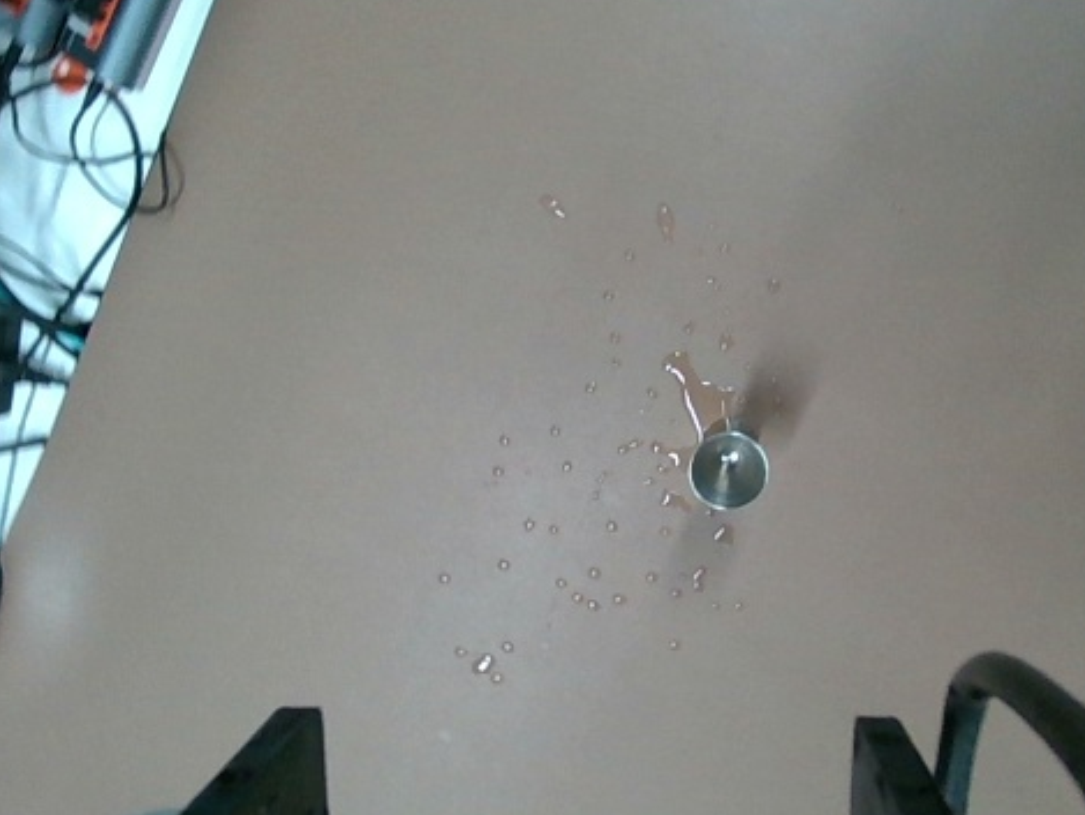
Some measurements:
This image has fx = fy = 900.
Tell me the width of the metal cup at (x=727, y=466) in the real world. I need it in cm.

approx. 4.7 centimeters

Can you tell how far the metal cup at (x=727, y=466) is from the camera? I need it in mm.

approx. 562 millimeters

